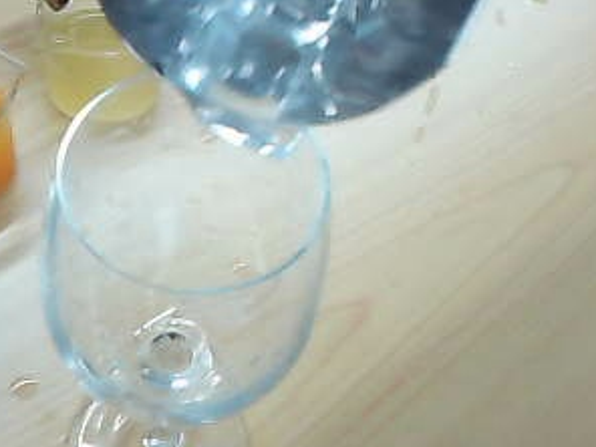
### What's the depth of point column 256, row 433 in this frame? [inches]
approximately 15.3 inches

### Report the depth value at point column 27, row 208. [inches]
approximately 16.9 inches

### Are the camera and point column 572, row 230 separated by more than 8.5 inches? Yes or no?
yes

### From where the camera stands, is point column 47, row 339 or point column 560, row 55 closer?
point column 47, row 339

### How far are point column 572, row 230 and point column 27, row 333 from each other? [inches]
approximately 10.7 inches

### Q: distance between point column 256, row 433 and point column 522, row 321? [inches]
approximately 5.5 inches

